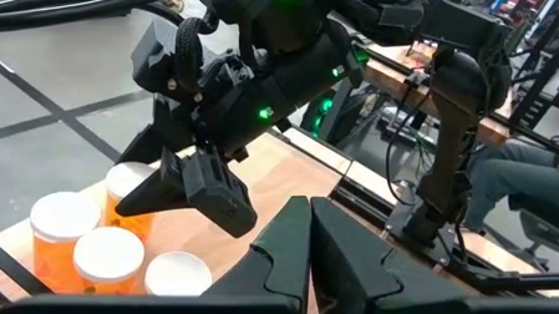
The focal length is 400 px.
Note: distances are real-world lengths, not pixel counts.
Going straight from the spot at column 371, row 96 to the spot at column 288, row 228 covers 280 cm.
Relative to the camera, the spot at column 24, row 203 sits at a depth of 162 cm.
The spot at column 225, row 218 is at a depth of 30 cm.
